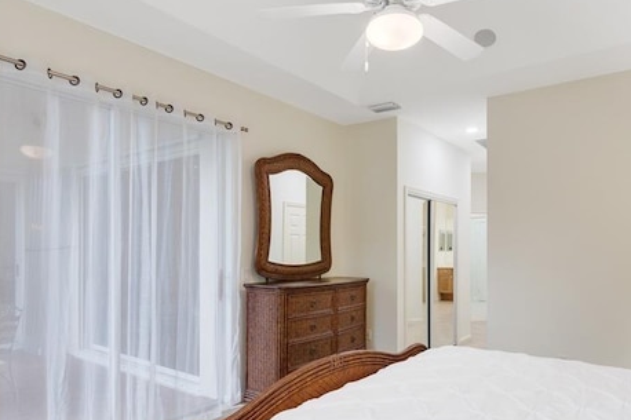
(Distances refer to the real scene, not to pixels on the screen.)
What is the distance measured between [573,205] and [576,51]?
1.11 metres

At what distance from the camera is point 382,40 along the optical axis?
6.80 feet

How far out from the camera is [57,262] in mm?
2584

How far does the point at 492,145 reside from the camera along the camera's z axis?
3681 mm

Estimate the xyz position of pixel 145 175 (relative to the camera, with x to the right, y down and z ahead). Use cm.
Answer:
(-108, -21, 301)

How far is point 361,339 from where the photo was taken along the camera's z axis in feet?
13.3

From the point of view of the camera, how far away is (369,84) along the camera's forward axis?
3.98 meters

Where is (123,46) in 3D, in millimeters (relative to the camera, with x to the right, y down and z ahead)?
(-1199, -1027, 3025)

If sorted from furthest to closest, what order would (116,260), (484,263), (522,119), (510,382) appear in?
(484,263), (522,119), (116,260), (510,382)

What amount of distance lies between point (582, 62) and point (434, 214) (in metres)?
2.37

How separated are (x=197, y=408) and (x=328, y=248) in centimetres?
180

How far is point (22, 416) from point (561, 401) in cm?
262

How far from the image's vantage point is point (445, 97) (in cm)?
384

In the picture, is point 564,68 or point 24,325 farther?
point 564,68

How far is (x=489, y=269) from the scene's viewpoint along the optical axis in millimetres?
3618

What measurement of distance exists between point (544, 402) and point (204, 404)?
257 centimetres

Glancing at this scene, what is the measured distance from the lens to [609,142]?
3.11 meters

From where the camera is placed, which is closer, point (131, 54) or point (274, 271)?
point (131, 54)

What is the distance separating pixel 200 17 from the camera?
9.31 ft

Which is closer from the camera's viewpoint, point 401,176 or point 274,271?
point 274,271

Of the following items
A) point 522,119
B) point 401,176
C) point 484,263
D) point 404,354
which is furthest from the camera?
point 484,263

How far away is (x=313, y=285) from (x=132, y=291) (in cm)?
132

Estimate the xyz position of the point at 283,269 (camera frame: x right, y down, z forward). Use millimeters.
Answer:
(-266, 512, 3809)
